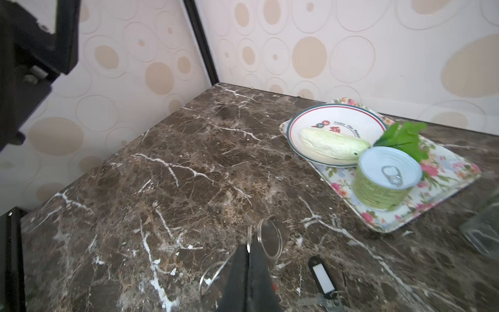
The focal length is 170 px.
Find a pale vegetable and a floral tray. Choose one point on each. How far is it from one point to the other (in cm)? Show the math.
Pale vegetable: at (331, 144), depth ≈ 32.6 cm
Floral tray: at (449, 172), depth ≈ 29.3 cm
Difference in the image plane ≈ 18.9 cm
Depth difference = 32.6 - 29.3 = 3.3 cm
Distance = √(difference in the image plane² + depth difference²) = √(18.9² + 3.3²) = 19.2 cm
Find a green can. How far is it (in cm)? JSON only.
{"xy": [388, 171], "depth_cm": 25.0}
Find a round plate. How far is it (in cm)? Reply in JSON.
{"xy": [347, 119], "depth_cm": 41.4}
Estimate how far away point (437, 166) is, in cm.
30.4
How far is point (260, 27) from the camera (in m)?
0.535
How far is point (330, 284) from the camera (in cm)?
22.6
